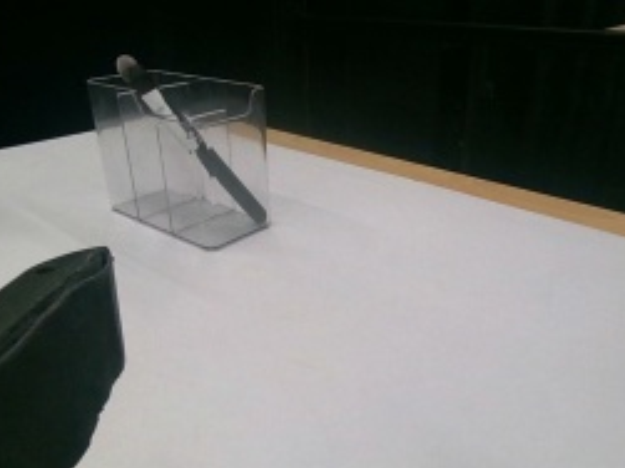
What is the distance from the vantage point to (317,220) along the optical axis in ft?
1.359

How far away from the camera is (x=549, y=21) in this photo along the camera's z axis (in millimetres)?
1851

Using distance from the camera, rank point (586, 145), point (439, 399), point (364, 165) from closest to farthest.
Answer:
1. point (439, 399)
2. point (364, 165)
3. point (586, 145)

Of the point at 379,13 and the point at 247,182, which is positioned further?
the point at 379,13

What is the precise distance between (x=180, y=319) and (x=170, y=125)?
12.5cm

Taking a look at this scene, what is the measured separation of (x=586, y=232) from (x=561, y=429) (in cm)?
21.2

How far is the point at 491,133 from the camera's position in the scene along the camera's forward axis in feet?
7.087

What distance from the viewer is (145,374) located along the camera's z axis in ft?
0.831

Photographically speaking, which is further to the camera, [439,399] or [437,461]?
[439,399]

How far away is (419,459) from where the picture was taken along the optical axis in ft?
0.672

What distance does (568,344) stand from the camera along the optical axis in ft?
0.877

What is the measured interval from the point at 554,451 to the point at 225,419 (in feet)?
0.431

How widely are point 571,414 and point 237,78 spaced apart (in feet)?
4.678

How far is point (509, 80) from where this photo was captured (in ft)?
6.717

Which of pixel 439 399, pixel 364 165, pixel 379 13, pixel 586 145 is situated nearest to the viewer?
pixel 439 399

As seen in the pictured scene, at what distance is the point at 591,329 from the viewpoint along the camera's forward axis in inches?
10.97

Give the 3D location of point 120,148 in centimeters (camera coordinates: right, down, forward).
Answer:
(-13.7, -6.2, 39.5)

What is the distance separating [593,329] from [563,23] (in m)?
1.887

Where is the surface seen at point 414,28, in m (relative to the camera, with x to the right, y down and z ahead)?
(0.247, -0.494, 1.284)

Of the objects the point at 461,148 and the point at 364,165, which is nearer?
the point at 364,165

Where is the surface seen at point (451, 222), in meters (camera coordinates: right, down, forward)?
(0.106, -0.008, 0.405)

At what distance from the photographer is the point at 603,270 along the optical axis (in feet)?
1.099

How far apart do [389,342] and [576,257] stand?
0.534 feet
